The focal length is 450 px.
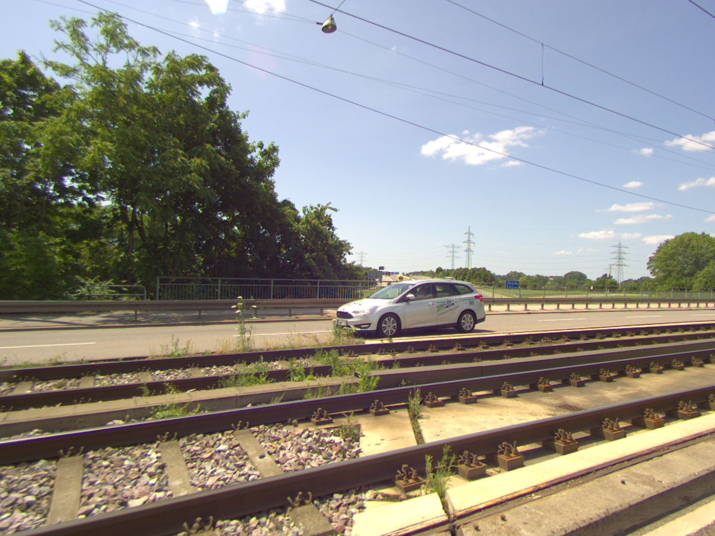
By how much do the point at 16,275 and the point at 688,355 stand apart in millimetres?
19611

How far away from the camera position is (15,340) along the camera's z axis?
10.2 m

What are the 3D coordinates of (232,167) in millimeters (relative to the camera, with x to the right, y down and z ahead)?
(-5336, -4132, 19052)

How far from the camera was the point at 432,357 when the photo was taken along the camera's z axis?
7188 millimetres

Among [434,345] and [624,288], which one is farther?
[624,288]

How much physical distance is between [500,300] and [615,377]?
655 cm

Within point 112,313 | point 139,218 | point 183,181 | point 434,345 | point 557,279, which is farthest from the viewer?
point 557,279

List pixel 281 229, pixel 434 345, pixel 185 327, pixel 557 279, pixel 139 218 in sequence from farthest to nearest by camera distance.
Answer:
pixel 557 279 > pixel 281 229 > pixel 139 218 > pixel 185 327 > pixel 434 345

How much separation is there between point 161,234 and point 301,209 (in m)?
8.14

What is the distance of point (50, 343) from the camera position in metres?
9.71

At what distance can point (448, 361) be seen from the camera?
7.34 m

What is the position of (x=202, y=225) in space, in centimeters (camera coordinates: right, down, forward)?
(-665, -177, 1920)

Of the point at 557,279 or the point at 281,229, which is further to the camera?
the point at 557,279

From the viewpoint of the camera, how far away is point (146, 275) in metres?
20.1

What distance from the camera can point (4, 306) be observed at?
12.7 metres

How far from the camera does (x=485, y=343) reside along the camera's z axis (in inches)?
381

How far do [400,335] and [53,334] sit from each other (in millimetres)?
8823

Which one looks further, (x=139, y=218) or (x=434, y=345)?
(x=139, y=218)

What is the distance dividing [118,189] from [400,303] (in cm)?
1492

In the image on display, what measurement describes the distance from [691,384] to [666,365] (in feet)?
4.42

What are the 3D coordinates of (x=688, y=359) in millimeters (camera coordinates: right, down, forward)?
(6044, 1598, 8093)

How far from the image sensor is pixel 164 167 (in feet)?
56.0

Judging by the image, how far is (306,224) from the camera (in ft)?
76.8
